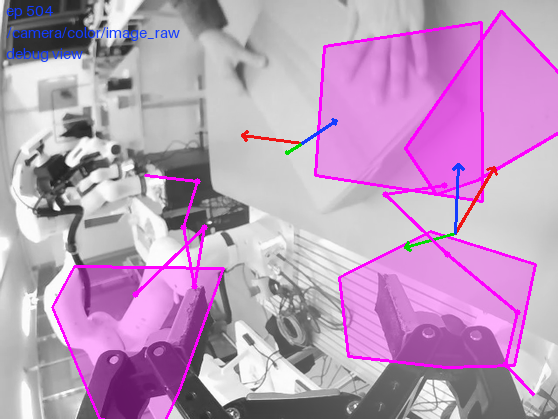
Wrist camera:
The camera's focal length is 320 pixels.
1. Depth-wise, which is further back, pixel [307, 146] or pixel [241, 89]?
In terms of distance to the camera, between pixel [307, 146] and pixel [241, 89] the larger belongs to pixel [241, 89].
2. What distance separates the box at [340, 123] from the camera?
The box at [340, 123] sits 42 cm from the camera.
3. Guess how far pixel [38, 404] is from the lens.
The camera sees pixel [38, 404] at a depth of 217 cm.
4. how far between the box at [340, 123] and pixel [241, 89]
The direct distance between the box at [340, 123] and pixel [241, 89] works out to 26 cm.
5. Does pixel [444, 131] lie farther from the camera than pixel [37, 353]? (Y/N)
N
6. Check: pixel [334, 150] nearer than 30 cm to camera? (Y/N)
N
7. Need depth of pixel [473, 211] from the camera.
Pixel [473, 211] has a depth from the camera of 39 cm.
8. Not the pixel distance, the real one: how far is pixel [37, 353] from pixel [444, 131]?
The vector from pixel [37, 353] to pixel [444, 131] has a length of 458 cm.
